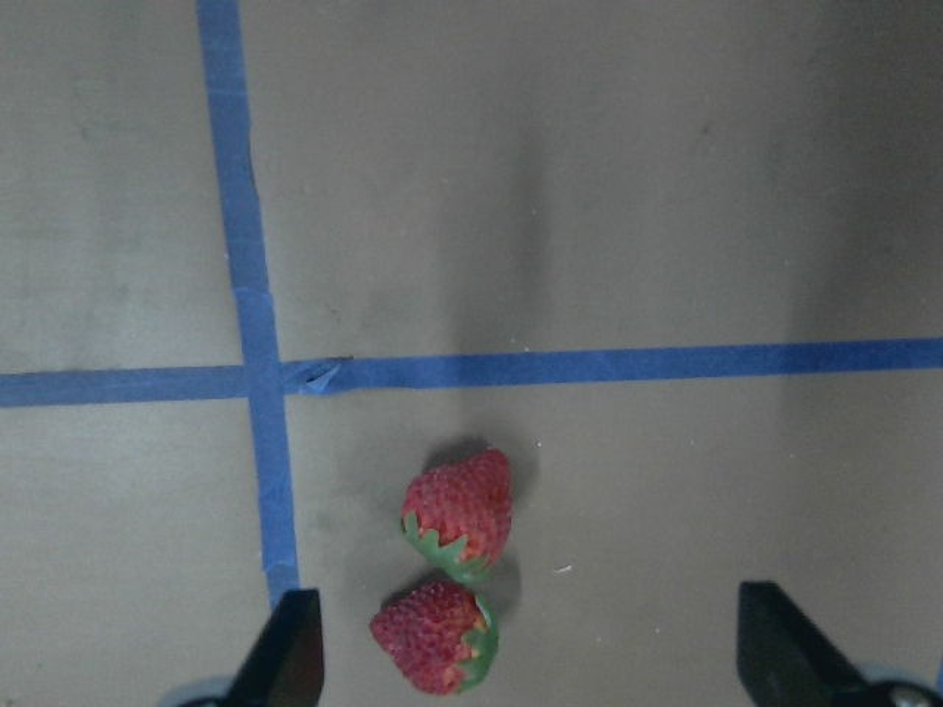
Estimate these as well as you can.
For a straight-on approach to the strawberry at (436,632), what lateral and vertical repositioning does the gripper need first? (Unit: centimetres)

Jog 2.3 centimetres left and 2.7 centimetres down.

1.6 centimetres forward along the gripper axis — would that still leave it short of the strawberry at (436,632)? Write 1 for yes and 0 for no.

1

